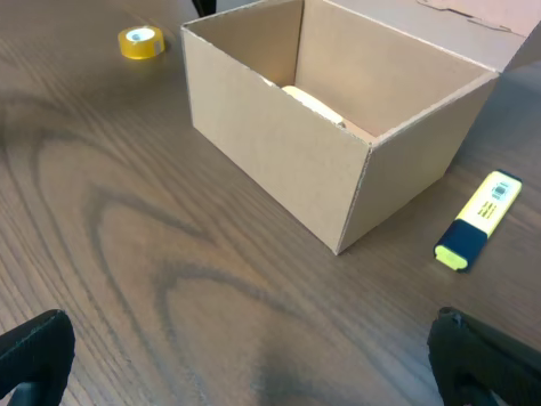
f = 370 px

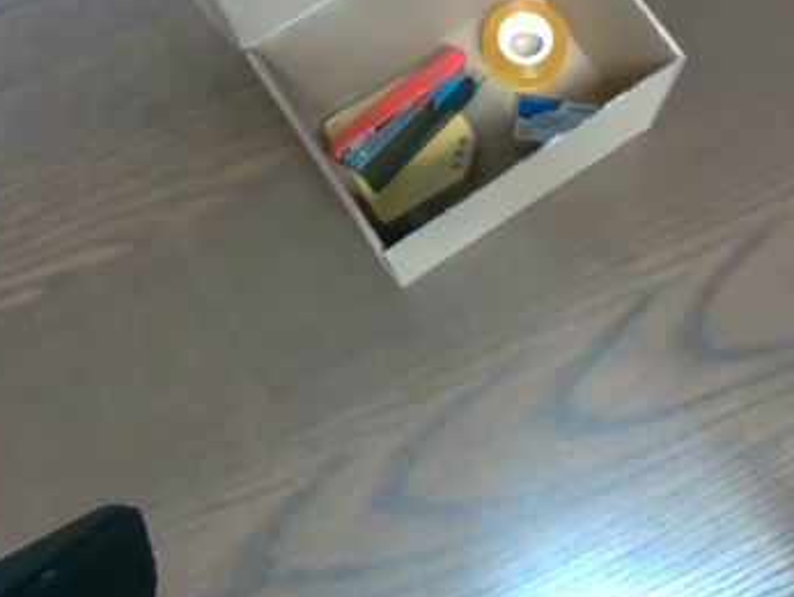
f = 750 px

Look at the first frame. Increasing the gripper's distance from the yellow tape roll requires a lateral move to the right.
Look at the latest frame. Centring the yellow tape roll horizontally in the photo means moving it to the left.
